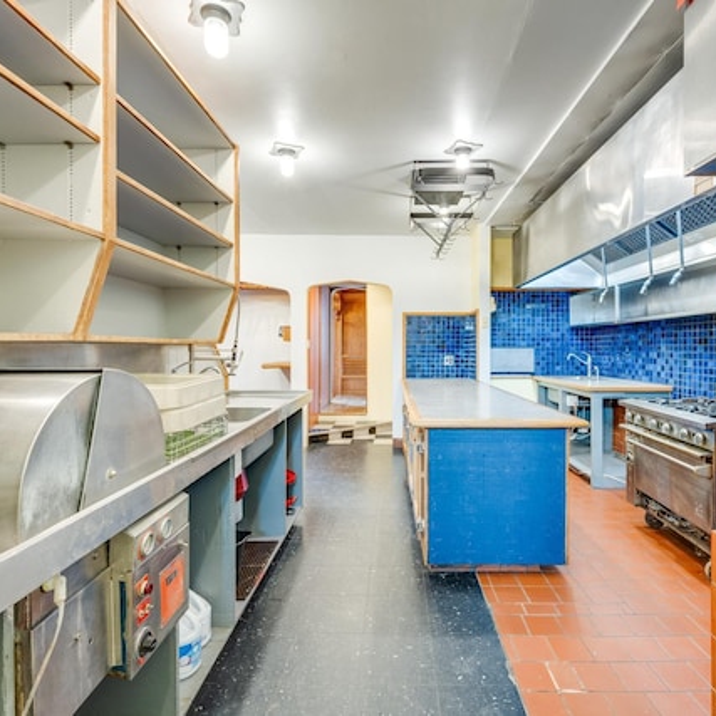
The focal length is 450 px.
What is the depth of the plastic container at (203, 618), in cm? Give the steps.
Endpoints: (189, 588), (208, 643)
Real span ~ 24.2 cm
Apparent span = sqrt((208 - 189)**2 + (643 - 588)**2) = 58 px
Depth = focal length * real span / apparent span = 450 * 24.2 / 58 = 187.8 cm
